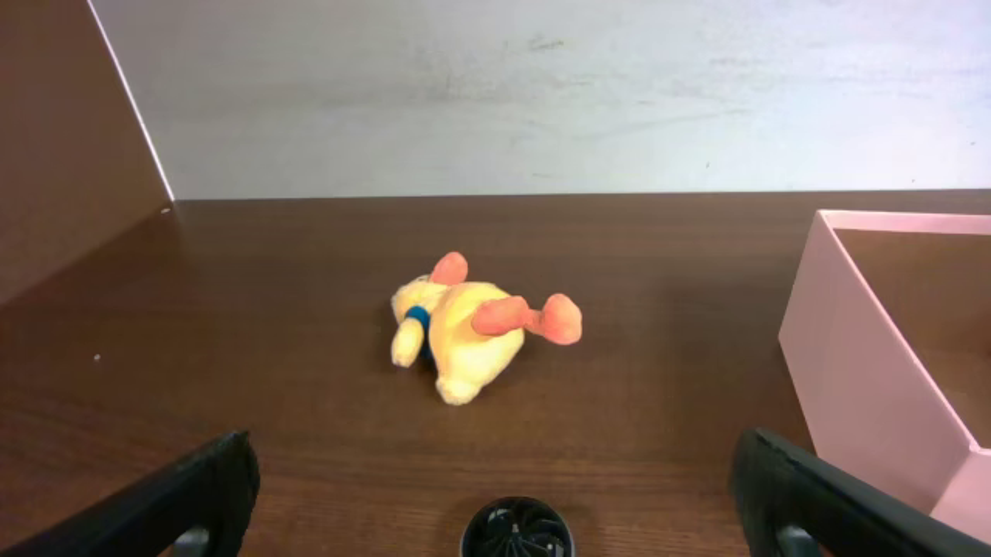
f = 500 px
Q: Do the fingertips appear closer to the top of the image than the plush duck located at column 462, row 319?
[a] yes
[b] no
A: [b] no
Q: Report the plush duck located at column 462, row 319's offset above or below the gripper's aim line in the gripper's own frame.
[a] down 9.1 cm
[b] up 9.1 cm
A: [a] down 9.1 cm
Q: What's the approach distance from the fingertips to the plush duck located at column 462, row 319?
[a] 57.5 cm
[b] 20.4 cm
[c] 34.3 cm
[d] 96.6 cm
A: [b] 20.4 cm
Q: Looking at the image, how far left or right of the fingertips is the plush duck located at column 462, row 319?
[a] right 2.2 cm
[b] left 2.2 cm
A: [b] left 2.2 cm
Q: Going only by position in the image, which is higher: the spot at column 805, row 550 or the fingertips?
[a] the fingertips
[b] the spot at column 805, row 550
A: [a] the fingertips
